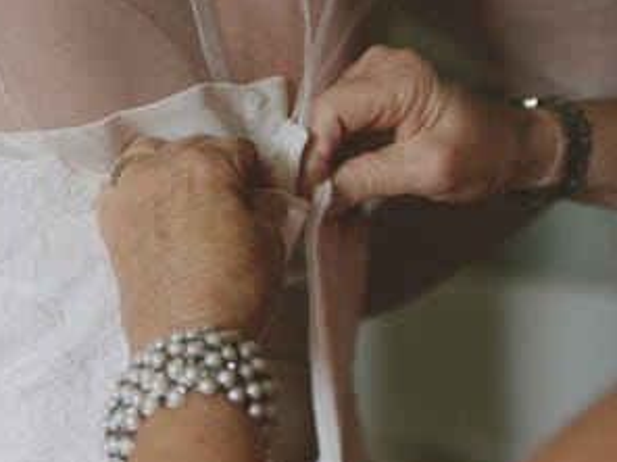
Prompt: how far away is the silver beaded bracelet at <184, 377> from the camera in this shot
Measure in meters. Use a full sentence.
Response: Measured from the camera, the silver beaded bracelet at <184, 377> is 0.722 m away.

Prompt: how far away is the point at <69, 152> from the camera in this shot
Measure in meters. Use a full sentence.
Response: Measured from the camera, the point at <69, 152> is 0.780 m away.

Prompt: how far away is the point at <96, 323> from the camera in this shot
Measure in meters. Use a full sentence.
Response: Measured from the camera, the point at <96, 323> is 0.806 m away.

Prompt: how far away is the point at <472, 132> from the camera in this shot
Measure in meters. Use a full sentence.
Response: Measured from the camera, the point at <472, 132> is 0.841 m away.

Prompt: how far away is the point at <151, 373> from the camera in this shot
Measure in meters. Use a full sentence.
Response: Measured from the camera, the point at <151, 373> is 0.730 m away.

